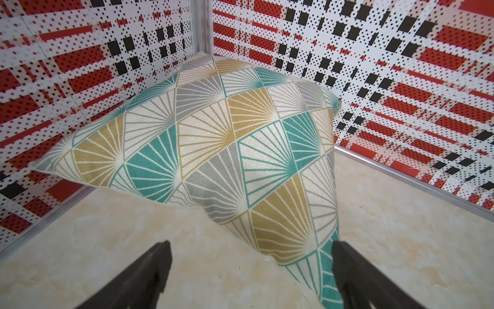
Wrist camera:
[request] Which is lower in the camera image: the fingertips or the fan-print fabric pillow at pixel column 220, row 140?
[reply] The fingertips.
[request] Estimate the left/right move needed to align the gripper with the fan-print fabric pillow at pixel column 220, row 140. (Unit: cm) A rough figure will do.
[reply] 4 centimeters left.
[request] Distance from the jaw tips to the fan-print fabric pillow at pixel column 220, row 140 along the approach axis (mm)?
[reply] 129 millimeters.
